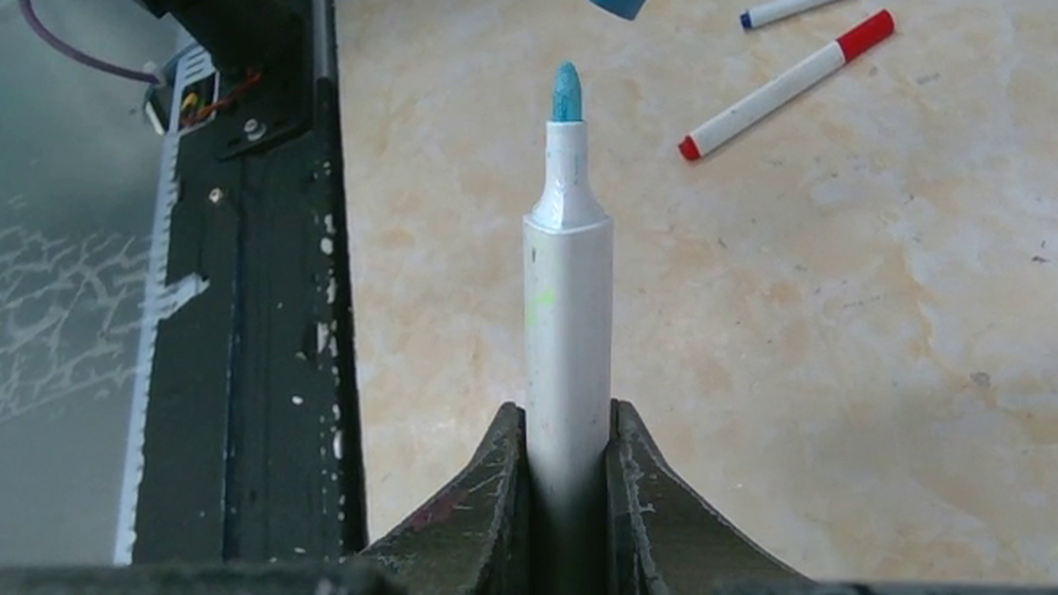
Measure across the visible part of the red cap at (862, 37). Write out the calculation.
Physical size: about 3.0 cm
Edges: (842, 50), (893, 18)
Size in the image = sqrt((893 - 842)^2 + (50 - 18)^2) = 60 px
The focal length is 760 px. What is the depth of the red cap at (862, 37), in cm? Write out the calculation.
Depth = focal length * physical size / size in the image = 760 * 3.0 / 60 = 38.0 cm
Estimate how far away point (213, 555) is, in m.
0.35
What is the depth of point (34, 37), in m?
0.67
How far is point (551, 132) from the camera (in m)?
0.10
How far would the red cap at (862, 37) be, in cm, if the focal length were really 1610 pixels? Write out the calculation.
Depth = focal length * physical size / size in the image = 1610 * 3.0 / 60 = 80.5 cm
